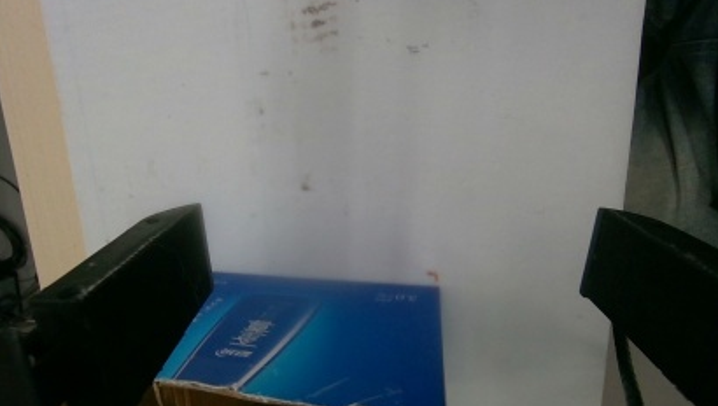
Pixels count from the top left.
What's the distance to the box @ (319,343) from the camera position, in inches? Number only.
9
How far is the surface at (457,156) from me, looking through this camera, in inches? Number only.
12
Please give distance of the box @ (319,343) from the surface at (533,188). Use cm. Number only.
20
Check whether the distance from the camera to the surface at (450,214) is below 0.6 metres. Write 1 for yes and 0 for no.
1
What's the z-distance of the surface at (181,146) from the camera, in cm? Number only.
35
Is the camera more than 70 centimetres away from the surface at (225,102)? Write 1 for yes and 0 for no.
0
